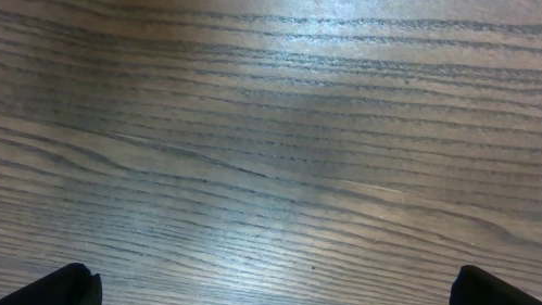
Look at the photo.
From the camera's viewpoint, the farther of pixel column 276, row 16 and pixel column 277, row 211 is pixel column 277, row 211.
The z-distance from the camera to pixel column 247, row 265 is 7 inches.
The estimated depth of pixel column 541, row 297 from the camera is 8 inches.
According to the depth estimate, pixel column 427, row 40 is 6 inches from the camera.
